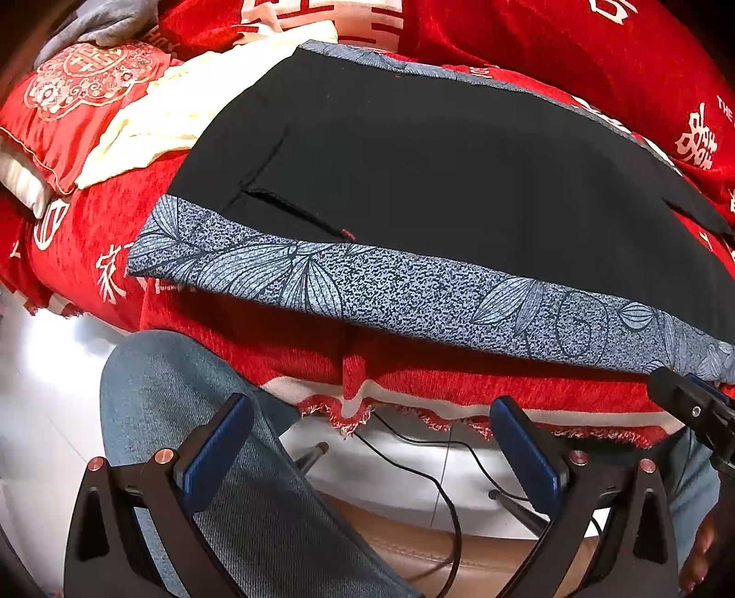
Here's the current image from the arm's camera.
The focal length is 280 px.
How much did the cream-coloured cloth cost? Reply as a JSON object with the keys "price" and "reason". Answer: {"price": null, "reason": "The photo can't show what the cloth cost."}
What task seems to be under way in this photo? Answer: Probably folding or laying out fabric items
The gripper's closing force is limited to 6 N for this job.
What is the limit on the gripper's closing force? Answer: 6 N
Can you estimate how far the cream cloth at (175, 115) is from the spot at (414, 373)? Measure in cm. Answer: 39.0
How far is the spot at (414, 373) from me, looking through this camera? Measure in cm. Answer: 20.4
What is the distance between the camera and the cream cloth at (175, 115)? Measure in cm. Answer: 21.8
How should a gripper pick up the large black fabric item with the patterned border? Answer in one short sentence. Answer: Pinch it gently by an edge and lift slowly so it doesn't bunch up or snag.
